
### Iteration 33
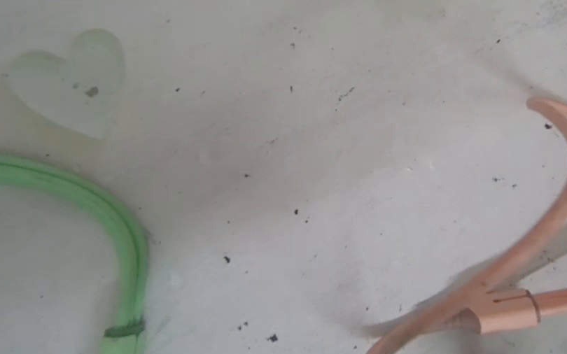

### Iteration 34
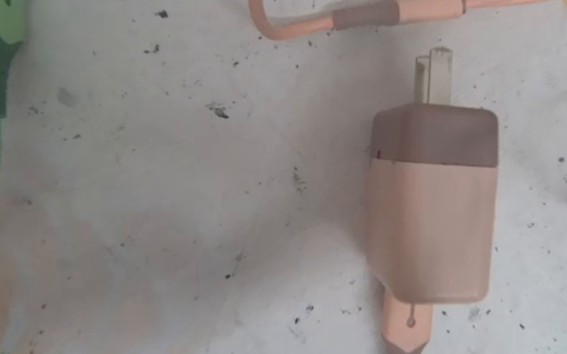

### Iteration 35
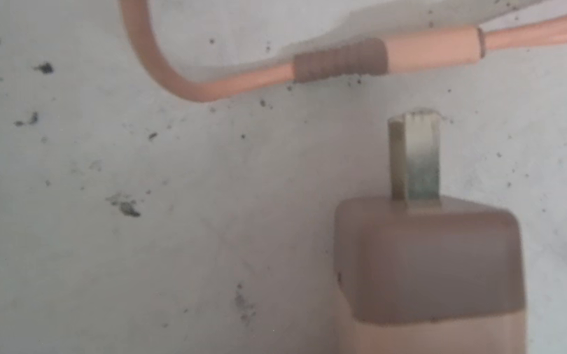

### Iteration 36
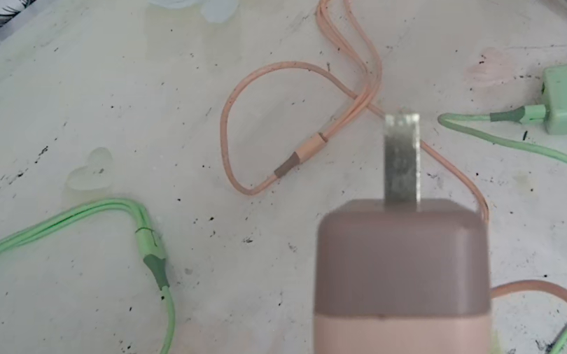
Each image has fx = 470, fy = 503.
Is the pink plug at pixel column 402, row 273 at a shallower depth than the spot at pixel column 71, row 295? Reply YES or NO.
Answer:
YES
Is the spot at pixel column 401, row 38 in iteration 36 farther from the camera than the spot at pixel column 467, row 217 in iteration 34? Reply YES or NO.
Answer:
YES
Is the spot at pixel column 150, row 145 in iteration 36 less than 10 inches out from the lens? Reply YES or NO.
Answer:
NO
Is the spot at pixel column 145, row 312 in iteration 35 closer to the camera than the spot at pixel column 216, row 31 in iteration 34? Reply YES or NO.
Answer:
YES
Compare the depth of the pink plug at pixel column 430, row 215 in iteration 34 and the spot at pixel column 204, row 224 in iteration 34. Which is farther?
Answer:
the spot at pixel column 204, row 224 in iteration 34
